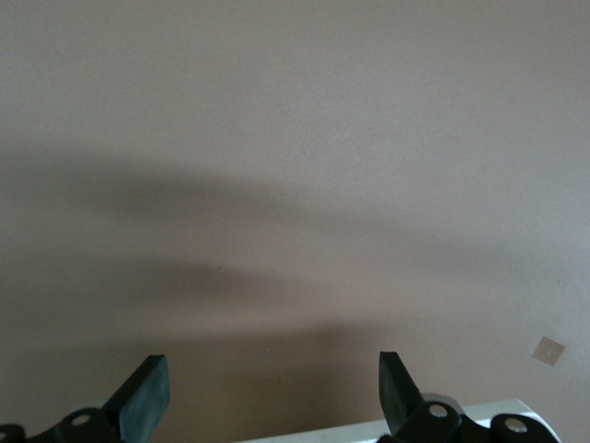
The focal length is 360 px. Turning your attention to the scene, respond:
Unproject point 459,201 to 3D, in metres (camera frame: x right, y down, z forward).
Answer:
(0.139, -0.021, 0.307)

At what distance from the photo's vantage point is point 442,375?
0.34 metres

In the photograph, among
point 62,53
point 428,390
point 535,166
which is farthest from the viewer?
point 428,390

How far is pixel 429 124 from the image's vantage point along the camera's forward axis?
292 millimetres

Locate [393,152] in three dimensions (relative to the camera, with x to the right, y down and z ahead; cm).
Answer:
(7.8, -6.0, 29.2)

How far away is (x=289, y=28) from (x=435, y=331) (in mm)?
285

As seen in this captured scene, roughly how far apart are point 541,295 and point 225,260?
295 millimetres

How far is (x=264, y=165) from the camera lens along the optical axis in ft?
0.92

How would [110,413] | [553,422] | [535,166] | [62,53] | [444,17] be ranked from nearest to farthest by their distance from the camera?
1. [110,413]
2. [62,53]
3. [444,17]
4. [535,166]
5. [553,422]

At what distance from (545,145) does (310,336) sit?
0.26 m

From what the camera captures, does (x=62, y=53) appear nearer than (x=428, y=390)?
Yes

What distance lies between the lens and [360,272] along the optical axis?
0.31m

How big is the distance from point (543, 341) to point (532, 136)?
0.20m

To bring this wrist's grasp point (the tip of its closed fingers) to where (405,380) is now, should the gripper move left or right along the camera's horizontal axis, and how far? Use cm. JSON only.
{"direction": "right", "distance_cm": 4.7}

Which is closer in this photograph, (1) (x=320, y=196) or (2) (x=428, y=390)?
(1) (x=320, y=196)

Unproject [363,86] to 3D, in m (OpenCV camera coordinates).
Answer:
(0.052, -0.109, 0.279)

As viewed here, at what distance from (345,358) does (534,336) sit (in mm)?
187

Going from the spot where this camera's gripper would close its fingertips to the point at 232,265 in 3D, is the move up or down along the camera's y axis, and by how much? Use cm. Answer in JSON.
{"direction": "up", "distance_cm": 3.0}

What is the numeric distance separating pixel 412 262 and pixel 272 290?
124 millimetres

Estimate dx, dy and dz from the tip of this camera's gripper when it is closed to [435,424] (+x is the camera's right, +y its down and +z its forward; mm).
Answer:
(48, -7, -67)

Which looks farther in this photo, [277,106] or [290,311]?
[290,311]

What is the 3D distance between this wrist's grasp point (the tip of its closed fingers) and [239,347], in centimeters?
15.3

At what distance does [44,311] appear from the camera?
0.28 meters

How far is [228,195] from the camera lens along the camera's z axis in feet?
0.92

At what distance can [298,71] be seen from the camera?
271 mm

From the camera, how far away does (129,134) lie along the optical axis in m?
0.26

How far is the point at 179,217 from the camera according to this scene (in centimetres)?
28.0
